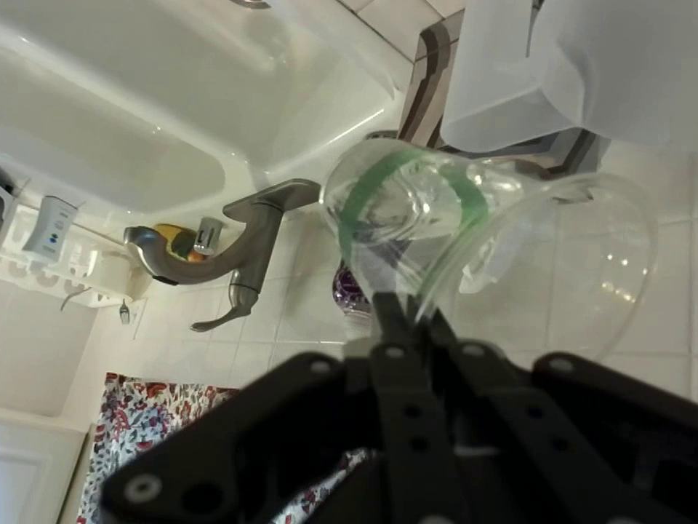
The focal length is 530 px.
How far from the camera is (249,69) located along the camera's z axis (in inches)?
33.26

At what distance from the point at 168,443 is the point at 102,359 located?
171.7cm

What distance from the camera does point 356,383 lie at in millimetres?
123

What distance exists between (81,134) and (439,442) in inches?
42.08

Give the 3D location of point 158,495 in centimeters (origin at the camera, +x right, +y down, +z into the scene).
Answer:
(-3.0, 3.6, 8.1)

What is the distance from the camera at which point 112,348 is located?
158.2cm

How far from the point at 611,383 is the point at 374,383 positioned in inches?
1.95

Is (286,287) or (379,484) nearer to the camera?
(379,484)

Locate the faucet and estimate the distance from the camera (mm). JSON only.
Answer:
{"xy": [251, 247], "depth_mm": 886}

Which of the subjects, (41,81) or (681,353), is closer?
(681,353)

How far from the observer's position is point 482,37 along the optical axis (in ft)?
0.844

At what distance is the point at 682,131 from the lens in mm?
219

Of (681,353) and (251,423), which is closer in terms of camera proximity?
(251,423)

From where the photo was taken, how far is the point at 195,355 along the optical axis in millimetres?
1143

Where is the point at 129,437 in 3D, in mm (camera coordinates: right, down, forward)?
(-417, 333, 986)

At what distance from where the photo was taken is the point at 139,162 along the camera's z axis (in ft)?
3.456

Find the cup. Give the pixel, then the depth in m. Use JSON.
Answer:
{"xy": [407, 196], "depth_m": 0.173}

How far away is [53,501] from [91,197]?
856 millimetres

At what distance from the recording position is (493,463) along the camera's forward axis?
94mm
